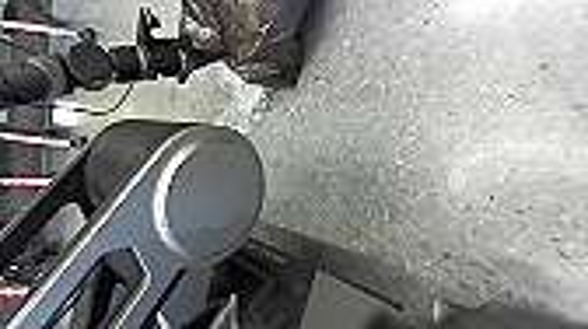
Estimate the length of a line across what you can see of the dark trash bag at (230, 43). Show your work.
Physical size ≈ 19.0 cm
Edges: (190, 43), (299, 43)
Size in the image = 299 - 190 = 109 px
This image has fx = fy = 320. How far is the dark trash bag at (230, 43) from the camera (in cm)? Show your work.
Depth = focal length × physical size / size in the image = 320 × 19.0 / 109 = 55.8 cm
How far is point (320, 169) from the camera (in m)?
0.557
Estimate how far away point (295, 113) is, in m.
0.598
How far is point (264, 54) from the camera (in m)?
0.555
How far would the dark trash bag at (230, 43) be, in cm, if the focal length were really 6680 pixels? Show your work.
Depth = focal length × physical size / size in the image = 6680 × 19.0 / 109 = 1164.4 cm
